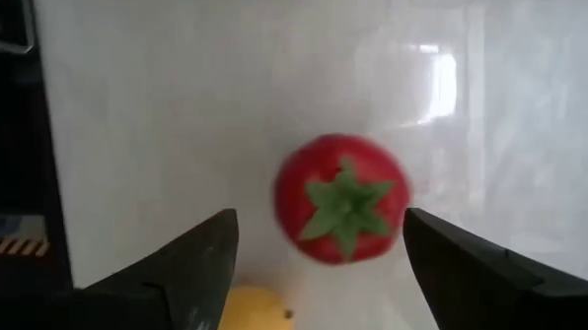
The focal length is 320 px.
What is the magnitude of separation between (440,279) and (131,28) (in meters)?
0.240

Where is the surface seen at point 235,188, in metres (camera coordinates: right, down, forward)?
(-0.040, 0.016, 0.221)

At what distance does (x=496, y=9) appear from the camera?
0.186 meters

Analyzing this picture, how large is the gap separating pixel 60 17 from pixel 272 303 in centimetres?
25.1

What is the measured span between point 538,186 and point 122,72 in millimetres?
282

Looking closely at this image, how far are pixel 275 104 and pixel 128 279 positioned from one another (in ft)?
0.535

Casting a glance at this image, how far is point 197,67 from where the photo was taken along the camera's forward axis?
217 millimetres

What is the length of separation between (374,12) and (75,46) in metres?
0.209

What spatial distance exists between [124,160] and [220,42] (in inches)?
4.27

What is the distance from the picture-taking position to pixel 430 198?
20.2 centimetres

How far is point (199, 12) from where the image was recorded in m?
0.214

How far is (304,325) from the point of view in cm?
22.3

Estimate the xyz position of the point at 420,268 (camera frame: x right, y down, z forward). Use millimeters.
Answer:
(37, 31, 95)

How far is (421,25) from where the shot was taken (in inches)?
7.58

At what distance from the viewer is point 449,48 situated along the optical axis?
0.192m

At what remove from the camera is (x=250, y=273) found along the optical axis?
0.748 feet

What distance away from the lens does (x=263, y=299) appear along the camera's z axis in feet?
0.674

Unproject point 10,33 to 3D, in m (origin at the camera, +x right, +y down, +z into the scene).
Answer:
(-0.198, -0.091, 0.223)
